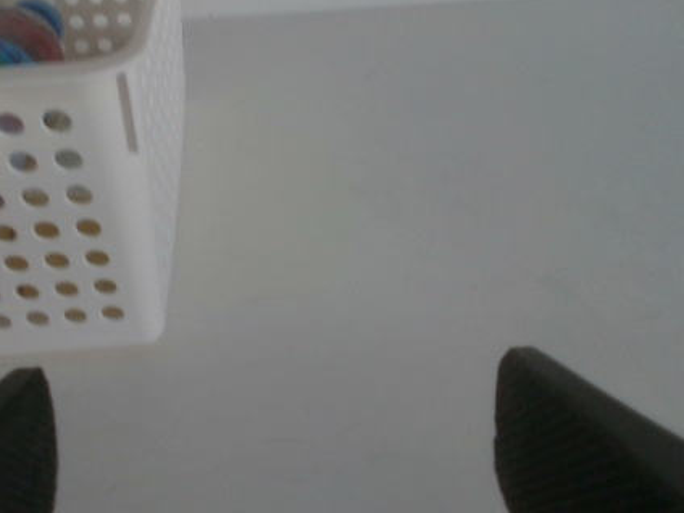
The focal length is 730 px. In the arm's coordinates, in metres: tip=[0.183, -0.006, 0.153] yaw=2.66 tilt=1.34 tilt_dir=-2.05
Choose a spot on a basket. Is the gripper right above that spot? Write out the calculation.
Basket: at (49, 239)
Where the gripper would land: below the image
Error right in the image: about -0.084 m
Error up in the image: about 0.140 m
Image right, in the arm's axes = (cos(yaw), sin(yaw)) = (cos(2.66), sin(2.66)) = (-0.886, 0.463)
Image up, in the arm's axes = (-sin(yaw), cos(yaw)) = (-0.463, -0.886)
Move = error right * image right + error up * image up = -0.084 * (-0.886, 0.463) + 0.140 * (-0.463, -0.886) = (0.010, -0.163) m
Goal = tip + move = (0.183, -0.006) + (0.010, -0.163) = (0.193, -0.169) m
Distance to move = sqrt(0.010^2 + (-0.163)^2) = 0.163 m
Lined up (within 0.02 m)? 0.163 >= 0.02, so no
